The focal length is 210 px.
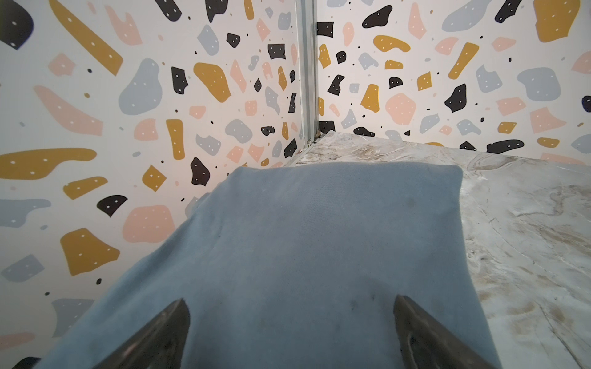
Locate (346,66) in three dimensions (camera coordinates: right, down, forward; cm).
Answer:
(11.7, -25.0, 44.2)

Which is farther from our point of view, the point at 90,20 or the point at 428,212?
the point at 90,20

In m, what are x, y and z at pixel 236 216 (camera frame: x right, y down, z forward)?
(-0.049, 0.021, 0.183)

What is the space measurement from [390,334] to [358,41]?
1.534 feet

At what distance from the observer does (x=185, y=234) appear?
0.564 feet

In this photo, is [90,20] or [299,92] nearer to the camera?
[90,20]

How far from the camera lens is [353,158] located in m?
0.407

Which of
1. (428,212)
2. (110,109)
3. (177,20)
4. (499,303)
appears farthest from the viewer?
(177,20)

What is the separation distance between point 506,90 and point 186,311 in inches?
20.21

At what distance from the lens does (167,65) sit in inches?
9.79

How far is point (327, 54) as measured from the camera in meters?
0.450

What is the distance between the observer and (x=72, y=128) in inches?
7.56

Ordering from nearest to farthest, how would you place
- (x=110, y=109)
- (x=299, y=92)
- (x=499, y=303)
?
(x=499, y=303)
(x=110, y=109)
(x=299, y=92)

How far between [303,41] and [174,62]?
28.5 centimetres

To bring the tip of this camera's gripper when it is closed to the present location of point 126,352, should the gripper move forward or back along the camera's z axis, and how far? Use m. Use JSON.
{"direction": "back", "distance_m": 0.029}

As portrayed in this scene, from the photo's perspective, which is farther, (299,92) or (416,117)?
(299,92)

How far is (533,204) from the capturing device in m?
0.271

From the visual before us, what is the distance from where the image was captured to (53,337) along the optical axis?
207 millimetres

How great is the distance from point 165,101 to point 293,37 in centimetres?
30.1

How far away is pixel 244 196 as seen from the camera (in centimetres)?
20.1

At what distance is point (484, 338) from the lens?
10.6 centimetres

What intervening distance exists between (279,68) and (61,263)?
1.371ft

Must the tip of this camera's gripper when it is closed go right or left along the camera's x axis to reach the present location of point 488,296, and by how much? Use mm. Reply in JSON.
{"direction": "right", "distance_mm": 181}

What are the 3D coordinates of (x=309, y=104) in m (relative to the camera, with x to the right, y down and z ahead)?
(0.043, -0.198, 0.503)

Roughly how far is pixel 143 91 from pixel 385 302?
299mm

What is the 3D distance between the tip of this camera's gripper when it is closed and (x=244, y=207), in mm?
112

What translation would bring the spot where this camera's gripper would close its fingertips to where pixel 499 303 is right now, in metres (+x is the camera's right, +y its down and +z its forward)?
(0.186, 0.042, 0.090)
